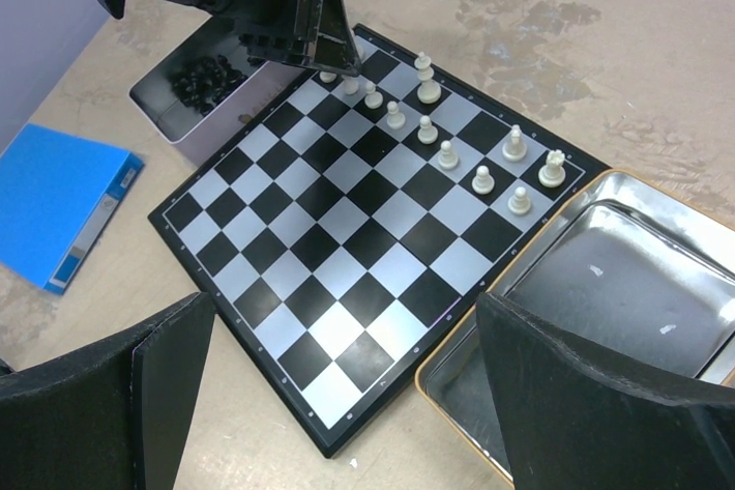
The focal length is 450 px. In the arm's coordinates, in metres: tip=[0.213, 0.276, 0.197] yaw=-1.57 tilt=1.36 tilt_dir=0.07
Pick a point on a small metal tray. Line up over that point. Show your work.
Small metal tray: at (634, 271)
Where the gripper would land: (416, 378)
Offset right in the picture ≈ 0.143 m
Offset up in the picture ≈ 0.069 m
Picture right, in the arm's axes = (cos(yaw), sin(yaw)) = (cos(-1.57), sin(-1.57)) = (0.001, -1.000)
Picture up, in the arm's axes = (-sin(yaw), cos(yaw)) = (1.000, 0.001)
Move = offset right × picture right + offset up × picture up = 0.143 × (0.001, -1.000) + 0.069 × (1.000, 0.001) = (0.069, -0.143) m
Goal = tip + move = (0.213, 0.276) + (0.069, -0.143) = (0.282, 0.133) m
Distance to move = √(0.069² + (-0.143)²) = 0.159 m
Already lined up (within 0.02 m)? 0.159 ≥ 0.02, so no
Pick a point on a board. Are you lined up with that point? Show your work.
Board: at (341, 240)
Where the gripper would land: (416, 378)
Offset right in the picture ≈ -0.057 m
Offset up in the picture ≈ 0.115 m
Picture right, in the arm's axes = (cos(yaw), sin(yaw)) = (cos(-1.57), sin(-1.57)) = (0.001, -1.000)
Picture up, in the arm's axes = (-sin(yaw), cos(yaw)) = (1.000, 0.001)
Move = offset right × picture right + offset up × picture up = -0.057 × (0.001, -1.000) + 0.115 × (1.000, 0.001) = (0.115, 0.057) m
Goal = tip + move = (0.213, 0.276) + (0.115, 0.057) = (0.328, 0.333) m
Distance to move = √(0.115² + 0.057²) = 0.128 m
Lined up (within 0.02 m)? 0.128 ≥ 0.02, so no
